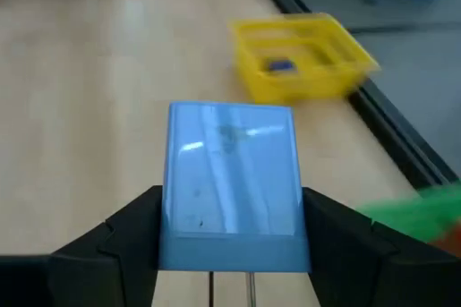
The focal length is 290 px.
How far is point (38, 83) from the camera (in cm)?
35.6
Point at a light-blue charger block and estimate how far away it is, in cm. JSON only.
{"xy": [232, 230], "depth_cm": 8.1}
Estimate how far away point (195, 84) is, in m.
0.376
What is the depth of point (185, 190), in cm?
8.6
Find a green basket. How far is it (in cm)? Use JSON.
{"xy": [423, 216], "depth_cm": 23.2}
